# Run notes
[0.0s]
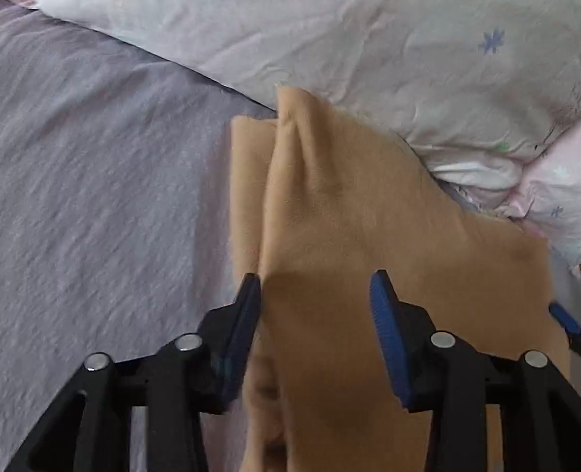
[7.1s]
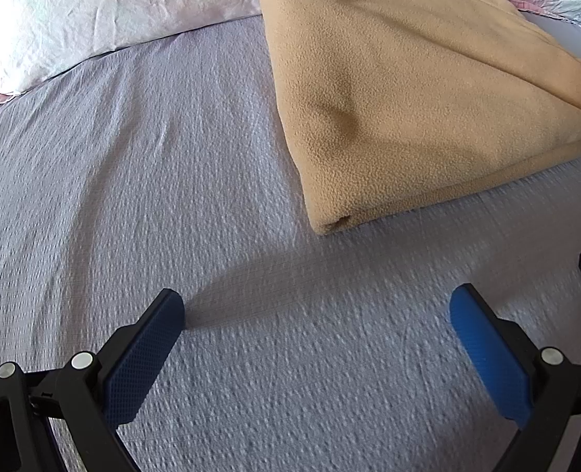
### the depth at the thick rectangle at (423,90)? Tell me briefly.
Estimated at 4.8 inches.

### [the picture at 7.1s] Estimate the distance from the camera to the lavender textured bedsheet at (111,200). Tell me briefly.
Maybe 5.9 inches.

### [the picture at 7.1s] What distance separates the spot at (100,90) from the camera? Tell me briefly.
Close to 8.2 inches.

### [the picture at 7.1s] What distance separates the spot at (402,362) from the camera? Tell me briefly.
Roughly 4.0 inches from the viewpoint.

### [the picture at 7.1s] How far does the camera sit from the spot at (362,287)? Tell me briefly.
Looks like 4.7 inches.

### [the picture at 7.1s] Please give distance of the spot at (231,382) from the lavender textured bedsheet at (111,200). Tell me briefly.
Close to 4.3 inches.

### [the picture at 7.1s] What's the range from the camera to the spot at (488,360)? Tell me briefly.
Maybe 3.0 inches.

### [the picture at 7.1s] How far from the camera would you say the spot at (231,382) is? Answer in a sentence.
I'd estimate 4.1 inches.

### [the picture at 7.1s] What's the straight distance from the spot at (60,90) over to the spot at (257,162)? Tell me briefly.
Best guess: 8.9 inches.

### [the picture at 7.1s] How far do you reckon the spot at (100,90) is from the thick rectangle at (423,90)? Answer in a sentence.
They're about 9.3 inches apart.

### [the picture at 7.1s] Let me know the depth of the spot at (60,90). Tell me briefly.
Roughly 8.5 inches from the viewpoint.

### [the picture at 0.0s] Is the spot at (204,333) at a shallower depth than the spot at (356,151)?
yes

